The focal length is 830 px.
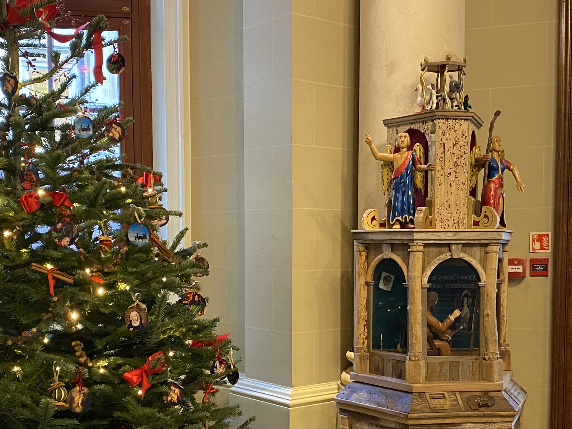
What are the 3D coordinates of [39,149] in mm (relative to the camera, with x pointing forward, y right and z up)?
(2946, -852, 219)

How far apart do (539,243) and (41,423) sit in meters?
2.31

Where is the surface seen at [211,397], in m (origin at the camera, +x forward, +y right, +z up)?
(3.64, -0.33, -0.82)

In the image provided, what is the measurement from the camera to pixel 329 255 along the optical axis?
373 cm

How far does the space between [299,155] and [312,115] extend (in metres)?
0.20

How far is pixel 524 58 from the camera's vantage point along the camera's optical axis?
12.5 feet

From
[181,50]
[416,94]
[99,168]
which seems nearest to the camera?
[99,168]

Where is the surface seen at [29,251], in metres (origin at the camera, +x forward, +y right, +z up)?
(2.73, -0.83, -0.12)

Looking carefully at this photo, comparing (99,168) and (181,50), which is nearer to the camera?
(99,168)

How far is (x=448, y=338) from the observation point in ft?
10.5

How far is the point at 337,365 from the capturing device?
375cm

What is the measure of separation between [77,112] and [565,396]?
95.9 inches

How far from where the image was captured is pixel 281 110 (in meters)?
3.69

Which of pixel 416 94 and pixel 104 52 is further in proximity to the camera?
pixel 104 52

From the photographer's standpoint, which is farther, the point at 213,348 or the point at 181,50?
the point at 181,50

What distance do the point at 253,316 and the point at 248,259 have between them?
0.87ft

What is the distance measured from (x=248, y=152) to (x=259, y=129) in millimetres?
125

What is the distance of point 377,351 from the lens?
328 centimetres

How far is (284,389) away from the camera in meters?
3.63

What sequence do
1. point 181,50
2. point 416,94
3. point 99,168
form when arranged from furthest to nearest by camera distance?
point 181,50, point 416,94, point 99,168

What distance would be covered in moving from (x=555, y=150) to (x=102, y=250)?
6.86ft

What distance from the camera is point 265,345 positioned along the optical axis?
12.3ft

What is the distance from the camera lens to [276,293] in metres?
3.69
